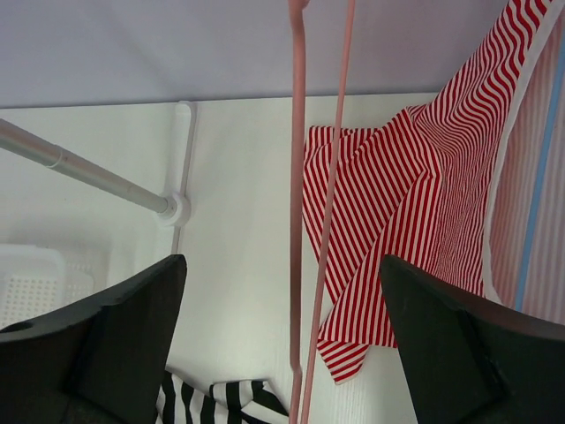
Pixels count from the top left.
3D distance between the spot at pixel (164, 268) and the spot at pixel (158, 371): 3.5 cm
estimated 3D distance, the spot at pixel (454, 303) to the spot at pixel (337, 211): 42.2 cm
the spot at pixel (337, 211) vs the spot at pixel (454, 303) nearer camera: The spot at pixel (454, 303)
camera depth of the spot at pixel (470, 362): 7.8 cm
